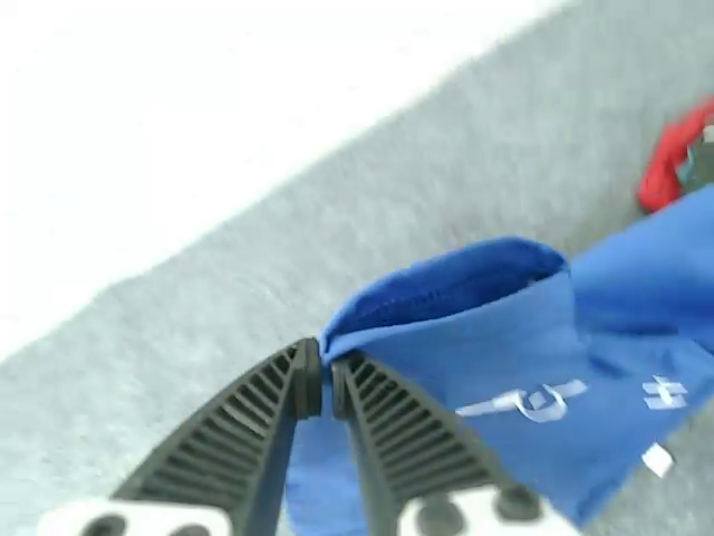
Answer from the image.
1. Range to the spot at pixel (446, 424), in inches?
It's 3.8 in away.
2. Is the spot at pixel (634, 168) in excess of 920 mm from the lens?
no
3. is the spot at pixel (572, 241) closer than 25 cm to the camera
no
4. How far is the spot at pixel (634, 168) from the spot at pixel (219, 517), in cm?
The distance is about 44.2 cm.
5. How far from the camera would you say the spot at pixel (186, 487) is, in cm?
Estimated at 8.1 cm.
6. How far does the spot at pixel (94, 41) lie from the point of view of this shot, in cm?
That's 68.5 cm.
